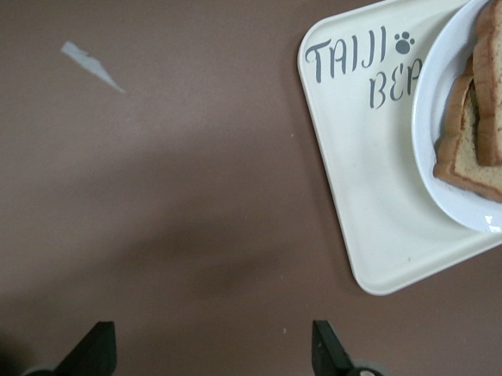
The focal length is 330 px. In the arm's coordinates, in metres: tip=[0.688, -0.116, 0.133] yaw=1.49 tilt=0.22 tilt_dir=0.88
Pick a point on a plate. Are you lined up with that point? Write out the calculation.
Plate: pixel (480, 214)
Spot straight below the gripper: (195, 238)
Error right in the picture ≈ 0.286 m
Error up in the picture ≈ 0.006 m
Picture right, in the arm's axes = (cos(yaw), sin(yaw)) = (cos(1.49), sin(1.49)) = (0.081, 0.997)
Picture up, in the arm's axes = (-sin(yaw), cos(yaw)) = (-0.997, 0.081)
Move = error right × picture right + error up × picture up = 0.286 × (0.081, 0.997) + 0.006 × (-0.997, 0.081) = (0.017, 0.286) m
Target = tip + move = (0.688, -0.116) + (0.017, 0.286) = (0.705, 0.170) m
Distance to move = √(0.017² + 0.286²) = 0.287 m
Lined up (within 0.02 m)? 0.287 ≥ 0.02, so no
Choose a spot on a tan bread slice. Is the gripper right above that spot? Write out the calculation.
Tan bread slice: pixel (490, 66)
Spot straight below the gripper: (195, 238)
Error right in the picture ≈ 0.247 m
Error up in the picture ≈ 0.142 m
Picture right, in the arm's axes = (cos(yaw), sin(yaw)) = (cos(1.49), sin(1.49)) = (0.081, 0.997)
Picture up, in the arm's axes = (-sin(yaw), cos(yaw)) = (-0.997, 0.081)
Move = error right × picture right + error up × picture up = 0.247 × (0.081, 0.997) + 0.142 × (-0.997, 0.081) = (-0.122, 0.258) m
Target = tip + move = (0.688, -0.116) + (-0.122, 0.258) = (0.566, 0.142) m
Distance to move = √((-0.122)² + 0.258²) = 0.285 m
Lined up (within 0.02 m)? 0.285 ≥ 0.02, so no
